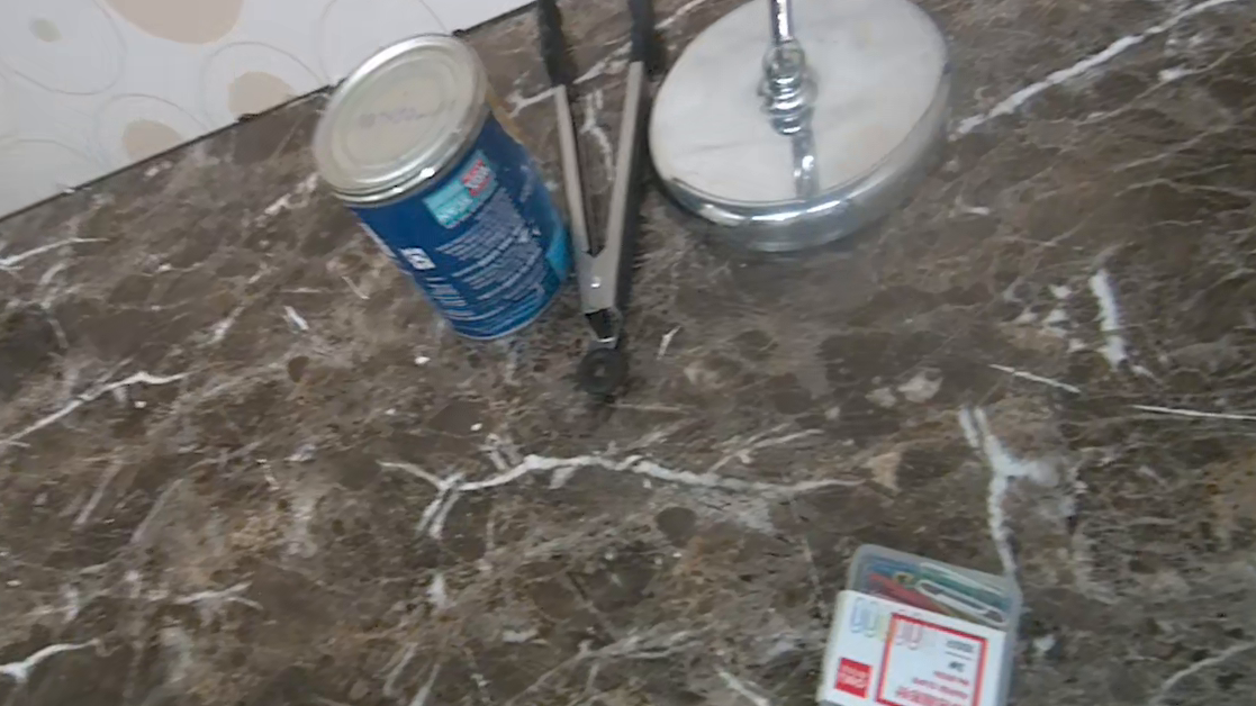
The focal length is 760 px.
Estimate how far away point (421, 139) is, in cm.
31.1
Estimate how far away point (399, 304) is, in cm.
43.6
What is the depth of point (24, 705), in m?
0.412
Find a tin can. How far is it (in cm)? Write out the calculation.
Location: (419, 156)
Edges: (370, 233), (524, 148)
Size in pixels = √((524 - 370)² + (233 - 148)²) = 176 px
Real size ≈ 7.6 cm
Distance = focal length × real size / size in pixels = 760 × 7.6 / 176 = 32.8 cm
